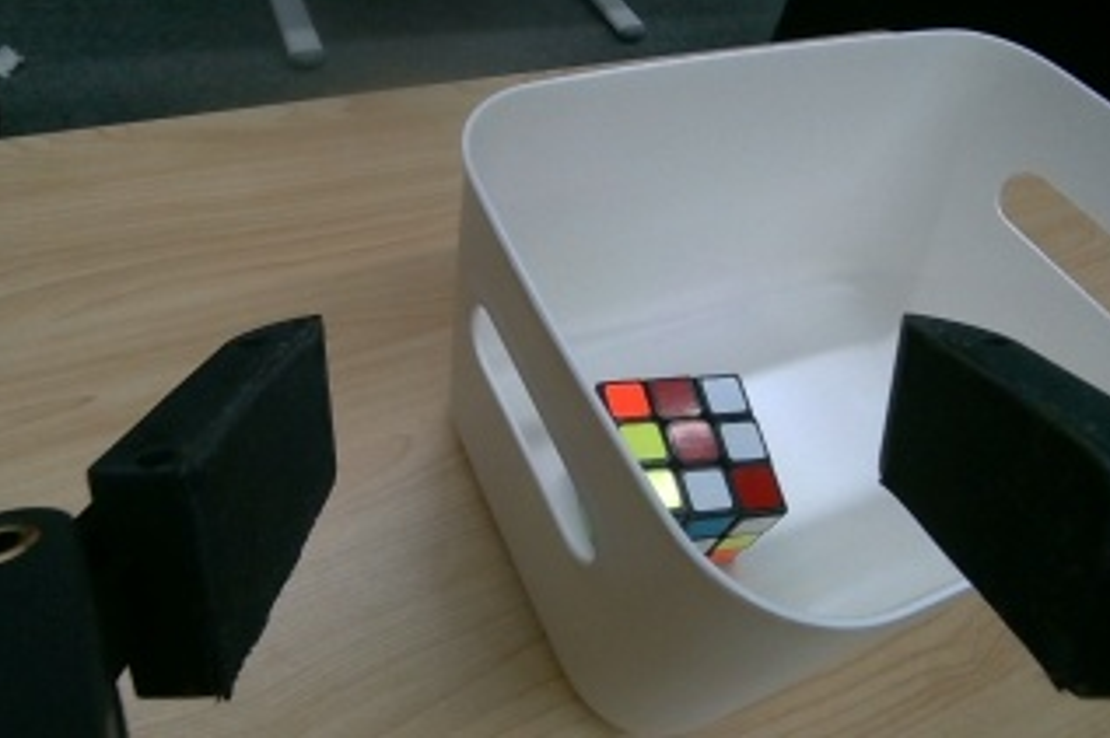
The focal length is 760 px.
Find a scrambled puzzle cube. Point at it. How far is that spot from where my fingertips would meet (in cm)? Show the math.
Where the fingertips would meet: at (597, 369), depth ≈ 11.4 cm
Scrambled puzzle cube: at (684, 414), depth ≈ 27.4 cm
Forward = object depth - fingertip depth = 27.4 - 11.4 = 16.0 cm
Right of the fingertips ≈ 4.5 cm
Down from the fingertips ≈ 2.7 cm
Straight-line distance = √(forward² + right² + down²) = √(16.0² + 4.5² + 2.7²) = 16.8 cm
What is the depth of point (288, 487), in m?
0.083
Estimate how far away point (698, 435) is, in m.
0.269
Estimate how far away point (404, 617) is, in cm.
27.6
